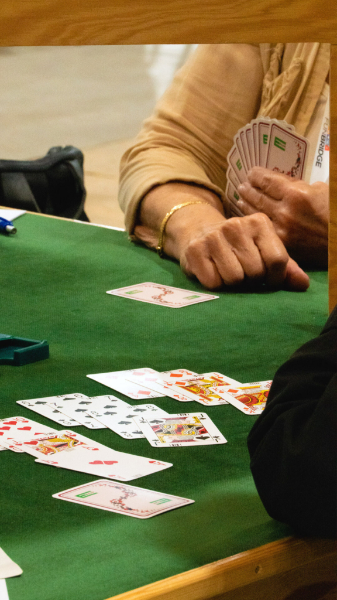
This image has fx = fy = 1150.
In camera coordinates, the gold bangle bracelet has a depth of 108.6 centimeters.
